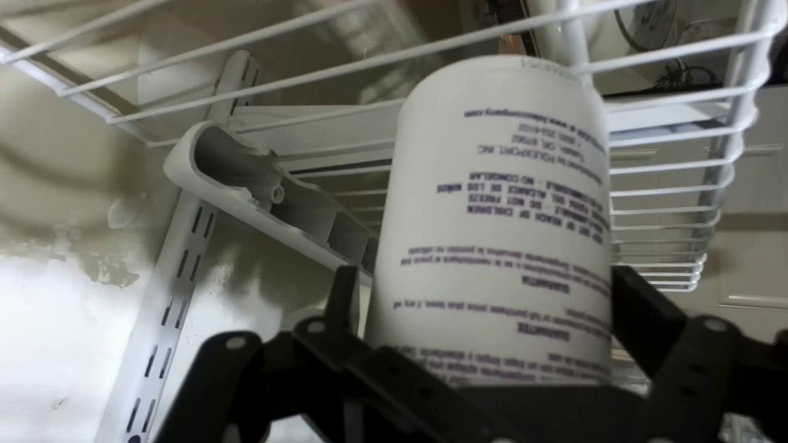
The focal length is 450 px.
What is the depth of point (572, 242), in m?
0.127
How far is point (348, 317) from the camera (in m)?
0.127
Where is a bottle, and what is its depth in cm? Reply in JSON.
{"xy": [498, 203], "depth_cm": 12.6}
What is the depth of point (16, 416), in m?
0.237
